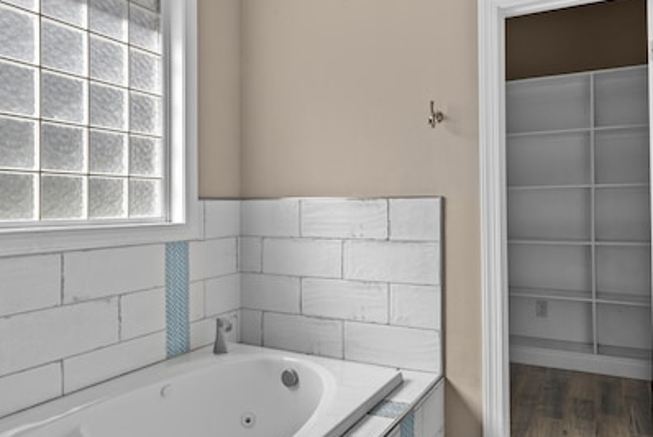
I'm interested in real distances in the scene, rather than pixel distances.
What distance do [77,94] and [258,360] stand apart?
53.2 inches

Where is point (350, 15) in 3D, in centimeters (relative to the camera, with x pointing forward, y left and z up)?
(251, -12, 97)

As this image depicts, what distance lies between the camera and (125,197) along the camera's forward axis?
7.70 feet

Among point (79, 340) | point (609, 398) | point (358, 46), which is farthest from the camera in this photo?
point (609, 398)

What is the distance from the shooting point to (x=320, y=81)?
260 centimetres

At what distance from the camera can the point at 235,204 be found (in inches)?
111

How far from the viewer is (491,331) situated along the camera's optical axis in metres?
2.22

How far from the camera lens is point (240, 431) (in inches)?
89.9

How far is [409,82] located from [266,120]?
0.81 metres

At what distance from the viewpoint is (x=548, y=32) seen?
3.90 meters

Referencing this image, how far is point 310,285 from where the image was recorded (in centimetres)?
263

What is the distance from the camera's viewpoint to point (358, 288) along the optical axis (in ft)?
8.23

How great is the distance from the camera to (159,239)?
7.70 feet

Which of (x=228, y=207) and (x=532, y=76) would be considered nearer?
(x=228, y=207)

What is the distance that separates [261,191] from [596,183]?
7.46 feet

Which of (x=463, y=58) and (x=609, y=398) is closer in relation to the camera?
(x=463, y=58)

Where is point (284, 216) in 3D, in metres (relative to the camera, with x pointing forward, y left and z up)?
(2.70, 0.21, 0.01)

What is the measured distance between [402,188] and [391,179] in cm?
7

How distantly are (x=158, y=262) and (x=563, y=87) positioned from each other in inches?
114

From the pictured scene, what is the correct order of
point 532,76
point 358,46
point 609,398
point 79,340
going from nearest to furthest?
point 79,340
point 358,46
point 609,398
point 532,76

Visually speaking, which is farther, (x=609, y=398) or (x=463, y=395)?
(x=609, y=398)

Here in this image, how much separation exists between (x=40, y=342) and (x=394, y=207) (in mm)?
1478

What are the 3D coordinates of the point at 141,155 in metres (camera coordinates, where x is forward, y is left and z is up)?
(2.42, 0.84, 0.29)
